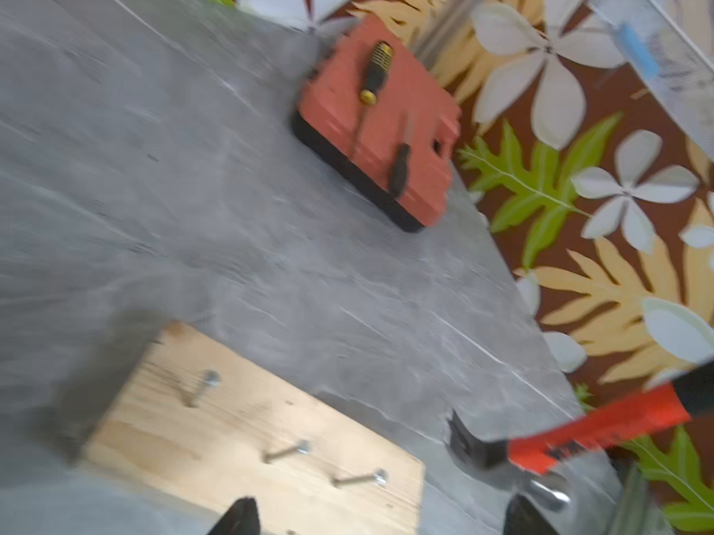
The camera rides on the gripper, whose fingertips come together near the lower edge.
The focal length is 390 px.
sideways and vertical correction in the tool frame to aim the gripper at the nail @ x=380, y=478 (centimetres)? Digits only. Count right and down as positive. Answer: 0.1, 12.3
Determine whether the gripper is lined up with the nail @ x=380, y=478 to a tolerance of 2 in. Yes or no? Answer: no
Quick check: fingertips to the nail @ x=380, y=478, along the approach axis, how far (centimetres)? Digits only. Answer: 11.5
